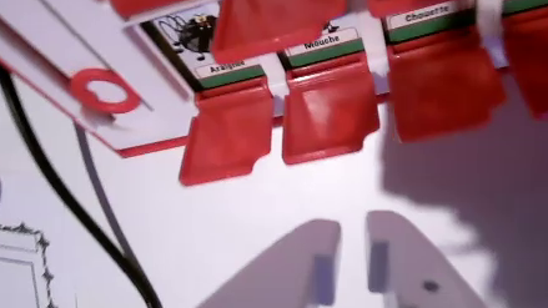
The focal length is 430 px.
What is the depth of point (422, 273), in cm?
8.0
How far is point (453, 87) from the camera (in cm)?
11.4
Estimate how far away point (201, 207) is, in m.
0.173
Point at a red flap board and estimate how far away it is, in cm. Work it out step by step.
Location: (330, 105)
Edge pixels: (284, 117), (374, 98)
Apparent size = √((374 - 284)² + (117 - 98)²) = 92 px
Actual size ≈ 2.7 cm
Distance from the camera = focal length · actual size / apparent size = 430 · 2.7 / 92 = 12.6 cm
